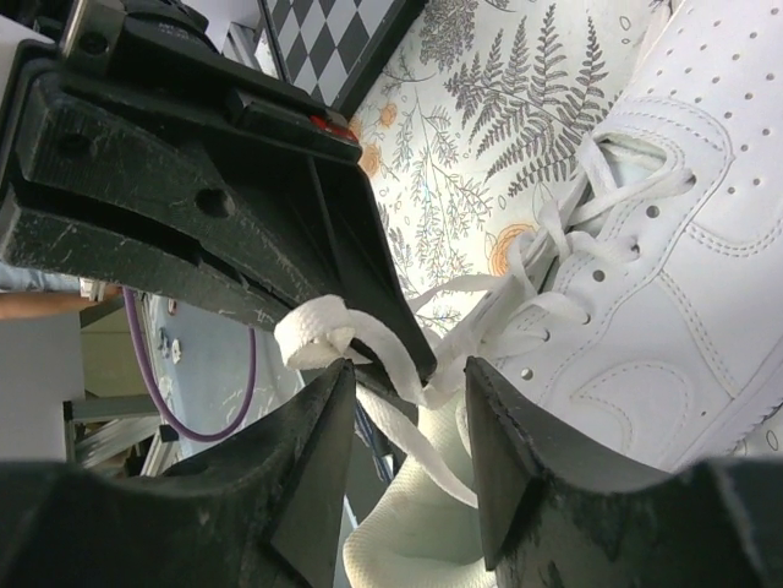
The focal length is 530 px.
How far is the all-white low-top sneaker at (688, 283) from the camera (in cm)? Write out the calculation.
Real size ≈ 10.8 cm
Edges: (581, 148), (780, 400)
Size in pixels = √((780 - 581)² + (400 - 148)²) = 321 px
Distance from the camera = focal length · real size / size in pixels = 530 · 10.8 / 321 = 17.8 cm
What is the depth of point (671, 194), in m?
0.16
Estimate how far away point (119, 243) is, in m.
0.14
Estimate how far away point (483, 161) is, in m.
0.33
